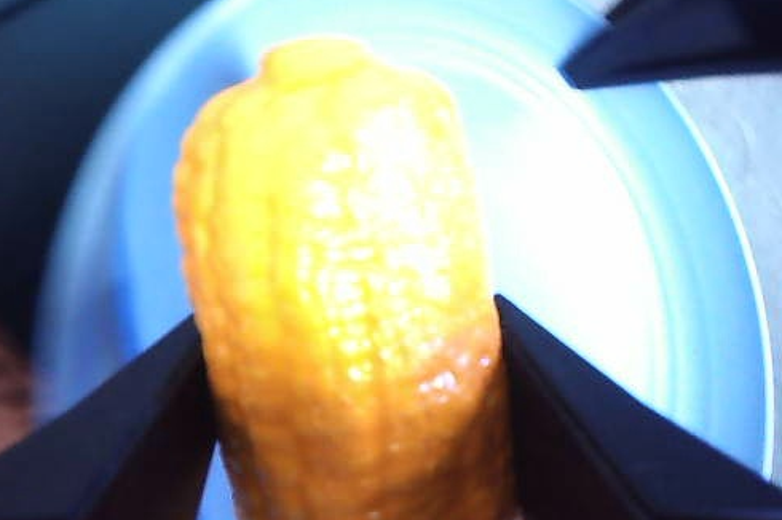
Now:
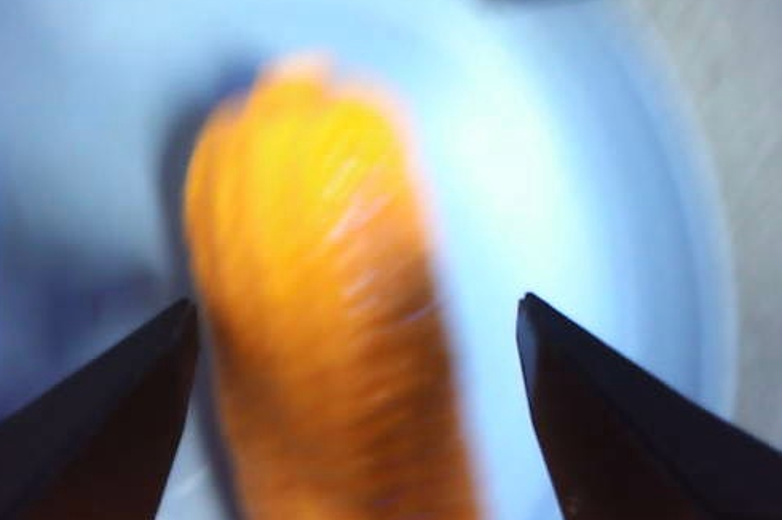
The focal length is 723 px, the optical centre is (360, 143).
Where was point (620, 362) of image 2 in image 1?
on the gripper
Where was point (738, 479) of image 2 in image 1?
on the gripper
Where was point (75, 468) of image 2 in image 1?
on the gripper
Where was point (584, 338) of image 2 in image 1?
on the gripper
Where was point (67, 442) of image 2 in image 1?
on the gripper
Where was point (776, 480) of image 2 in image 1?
on the gripper
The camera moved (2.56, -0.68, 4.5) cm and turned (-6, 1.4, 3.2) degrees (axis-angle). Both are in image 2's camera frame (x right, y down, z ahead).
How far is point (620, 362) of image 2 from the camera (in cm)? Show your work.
Match in image 1: it moves with the camera, so can't triangulate
Depth by eye ≈ 9.6 cm
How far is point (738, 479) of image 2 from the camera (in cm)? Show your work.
Match in image 1: it moves with the camera, so can't triangulate
Depth by eye ≈ 7.1 cm
